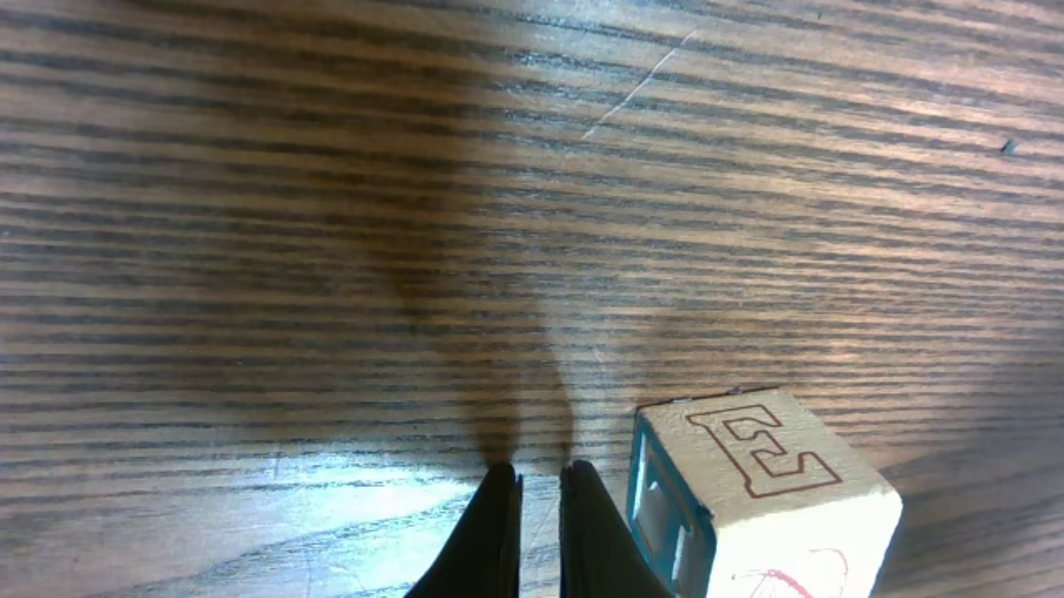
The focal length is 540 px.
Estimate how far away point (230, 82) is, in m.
0.065
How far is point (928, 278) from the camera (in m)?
0.102
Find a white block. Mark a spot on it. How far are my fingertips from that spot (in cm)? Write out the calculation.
Where the fingertips would meet: pixel (528, 491), depth ≈ 9.5 cm
White block: pixel (767, 512), depth ≈ 7.6 cm
Ahead = object depth - fingertip depth = 7.6 - 9.5 = -1.9 cm
Right of the fingertips ≈ 3.4 cm
Down from the fingertips ≈ -0.4 cm
Distance = √(ahead² + right² + down²) = √((-1.9)² + 3.4² + (-0.4)²) = 3.9 cm
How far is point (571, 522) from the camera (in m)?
0.074
